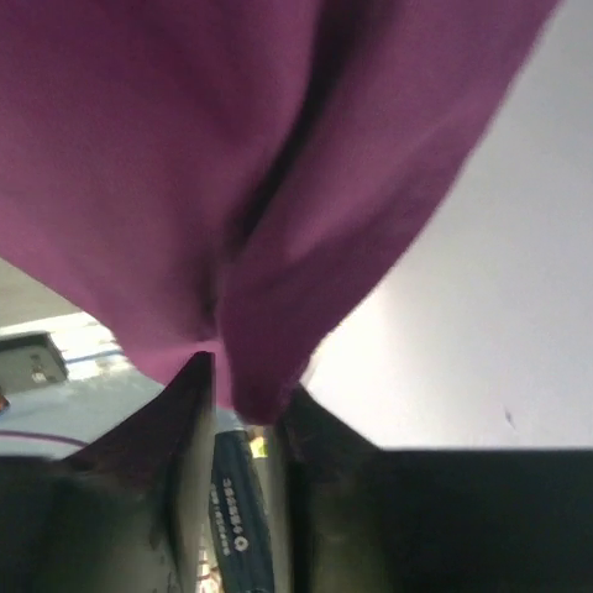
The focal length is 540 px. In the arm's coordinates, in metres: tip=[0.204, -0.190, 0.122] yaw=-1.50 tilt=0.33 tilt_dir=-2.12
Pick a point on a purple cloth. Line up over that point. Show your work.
Purple cloth: at (197, 153)
Where the gripper would land: (206, 266)
Error right in the picture ≈ 0.004 m
Error up in the picture ≈ 0.028 m
Picture right, in the arm's axes = (cos(yaw), sin(yaw)) = (cos(-1.50), sin(-1.50)) = (0.071, -0.997)
Picture up, in the arm's axes = (-sin(yaw), cos(yaw)) = (0.997, 0.071)
Move = error right * picture right + error up * picture up = 0.004 * (0.071, -0.997) + 0.028 * (0.997, 0.071) = (0.028, -0.002) m
New position = tip + move = (0.204, -0.190) + (0.028, -0.002) = (0.232, -0.192) m
Length of the move = sqrt(0.028^2 + (-0.002)^2) = 0.028 m
Lined up before the move (within 0.02 m)? 0.028 >= 0.02, so no
